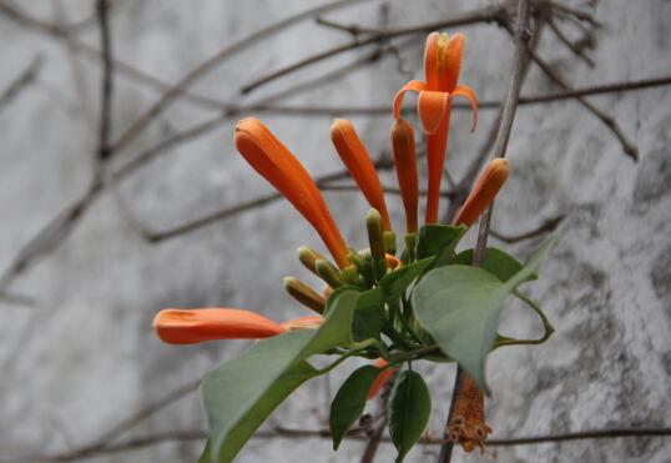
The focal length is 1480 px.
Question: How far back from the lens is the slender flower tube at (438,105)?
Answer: Around 0.475 m

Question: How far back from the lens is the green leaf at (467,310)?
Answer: Around 0.416 m

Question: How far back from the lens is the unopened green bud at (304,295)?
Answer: Around 0.500 m

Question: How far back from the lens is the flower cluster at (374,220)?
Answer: Around 0.483 m

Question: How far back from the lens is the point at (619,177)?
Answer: Around 0.633 m

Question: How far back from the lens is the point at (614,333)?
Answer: Around 0.592 m

